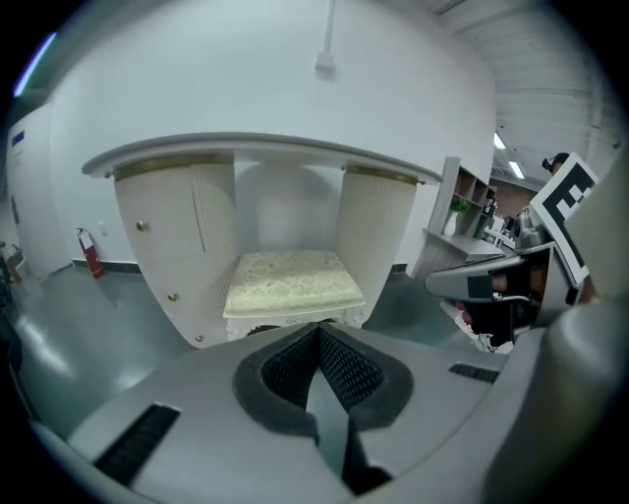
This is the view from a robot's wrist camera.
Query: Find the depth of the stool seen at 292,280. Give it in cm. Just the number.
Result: 38.6
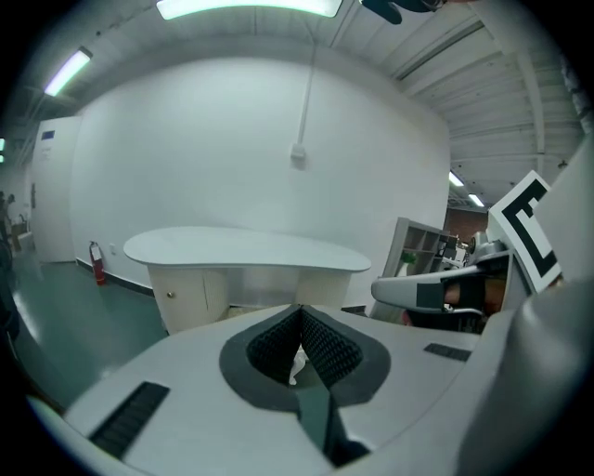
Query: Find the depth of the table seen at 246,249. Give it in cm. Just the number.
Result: 57.5
